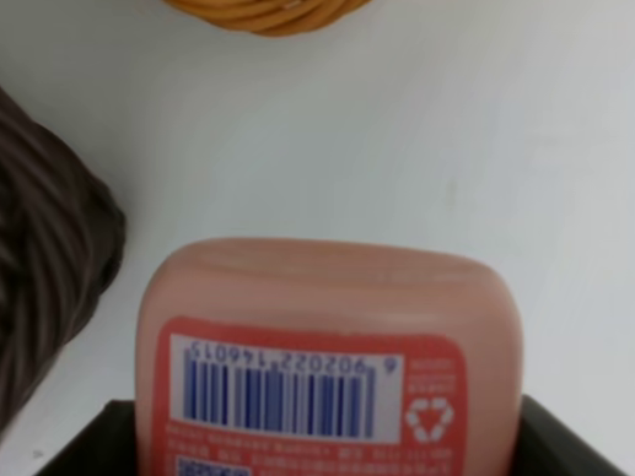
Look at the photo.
**Question:** Which object has the greater depth, the pink bottle seen at [326, 361] or pixel [426, 185]?
**Answer:** pixel [426, 185]

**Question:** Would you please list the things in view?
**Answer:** I can see a pinkish-red container with a barcode label, a dark brown twisted or woven object, part of an orange woven-looking object, a pale surface, and dark parts at the lower edge that may be a gripper.

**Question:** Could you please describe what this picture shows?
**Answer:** A pinkish-red container with an upside-down barcode label is seen close up over a pale surface, with a dark brown woven-looking object and an orange, strand-like object at the edges.

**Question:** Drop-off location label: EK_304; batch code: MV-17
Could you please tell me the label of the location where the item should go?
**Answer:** The drop-off location label is EK_304.

